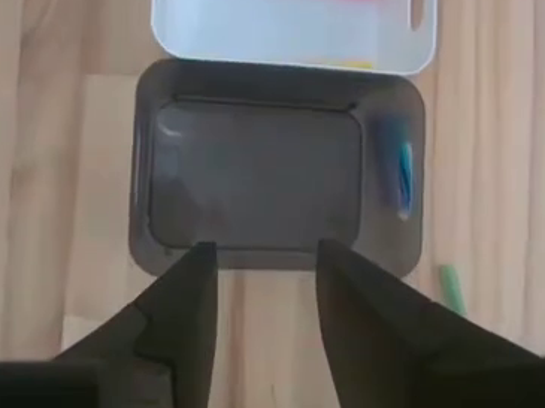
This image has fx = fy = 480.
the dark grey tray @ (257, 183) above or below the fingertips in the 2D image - above
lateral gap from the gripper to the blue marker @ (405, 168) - 5.5 in right
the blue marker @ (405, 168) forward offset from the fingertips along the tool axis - 11.2 in
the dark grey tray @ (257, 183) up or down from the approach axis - down
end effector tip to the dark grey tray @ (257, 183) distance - 11.3 in
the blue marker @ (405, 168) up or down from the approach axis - down
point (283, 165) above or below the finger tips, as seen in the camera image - above
